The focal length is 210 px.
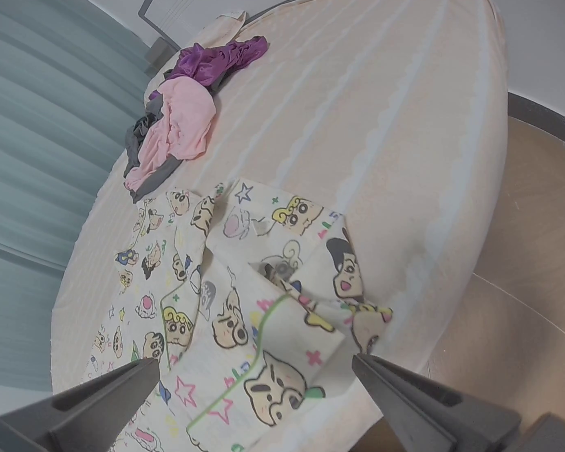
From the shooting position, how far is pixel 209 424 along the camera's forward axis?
0.11 metres

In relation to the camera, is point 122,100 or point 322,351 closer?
point 322,351

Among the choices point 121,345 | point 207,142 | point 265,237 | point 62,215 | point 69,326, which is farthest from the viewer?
point 62,215

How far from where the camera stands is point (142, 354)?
0.655ft

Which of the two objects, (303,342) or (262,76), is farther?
(262,76)

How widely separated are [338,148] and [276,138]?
8.8 centimetres

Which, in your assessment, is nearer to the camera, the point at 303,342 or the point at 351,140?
the point at 303,342

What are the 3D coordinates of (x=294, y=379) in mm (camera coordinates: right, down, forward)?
(9, 79, 93)

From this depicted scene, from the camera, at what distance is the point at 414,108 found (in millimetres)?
177

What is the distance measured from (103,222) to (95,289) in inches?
12.09

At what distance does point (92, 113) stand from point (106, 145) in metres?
0.24

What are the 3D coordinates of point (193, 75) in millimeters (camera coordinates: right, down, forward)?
(-193, -360, 415)

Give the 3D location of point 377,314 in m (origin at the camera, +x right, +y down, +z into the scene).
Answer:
(0.053, 0.047, 0.106)

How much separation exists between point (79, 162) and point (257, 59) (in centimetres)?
137.8

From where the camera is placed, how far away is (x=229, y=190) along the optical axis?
0.787ft

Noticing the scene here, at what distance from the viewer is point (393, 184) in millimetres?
159

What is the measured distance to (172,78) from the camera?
41.0 cm

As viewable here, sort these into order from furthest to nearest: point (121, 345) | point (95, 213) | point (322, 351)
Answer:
1. point (95, 213)
2. point (121, 345)
3. point (322, 351)

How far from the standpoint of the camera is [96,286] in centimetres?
40.8

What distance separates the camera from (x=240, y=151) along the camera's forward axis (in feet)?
0.93

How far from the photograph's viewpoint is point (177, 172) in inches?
14.65

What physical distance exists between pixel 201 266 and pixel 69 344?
72.8 centimetres

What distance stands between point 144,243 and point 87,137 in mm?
1386
